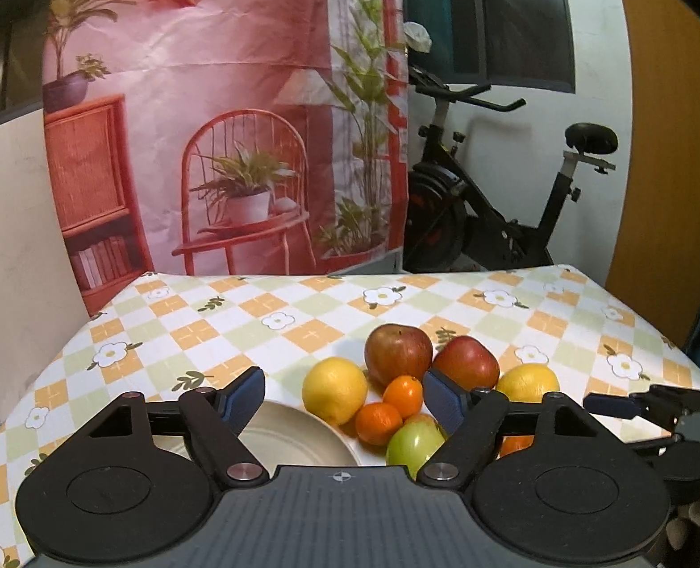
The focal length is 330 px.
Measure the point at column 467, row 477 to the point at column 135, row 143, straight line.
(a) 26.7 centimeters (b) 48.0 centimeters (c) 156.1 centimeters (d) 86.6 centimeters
(d) 86.6 centimeters
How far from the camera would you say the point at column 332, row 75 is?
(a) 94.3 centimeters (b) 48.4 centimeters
(a) 94.3 centimeters
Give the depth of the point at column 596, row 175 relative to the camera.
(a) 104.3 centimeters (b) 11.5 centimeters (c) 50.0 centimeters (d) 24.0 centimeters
(a) 104.3 centimeters
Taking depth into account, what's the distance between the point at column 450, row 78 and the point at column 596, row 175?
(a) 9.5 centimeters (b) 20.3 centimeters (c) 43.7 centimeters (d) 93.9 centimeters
(d) 93.9 centimeters
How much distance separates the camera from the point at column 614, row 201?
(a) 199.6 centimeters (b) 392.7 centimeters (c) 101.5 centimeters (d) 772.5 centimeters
(c) 101.5 centimeters
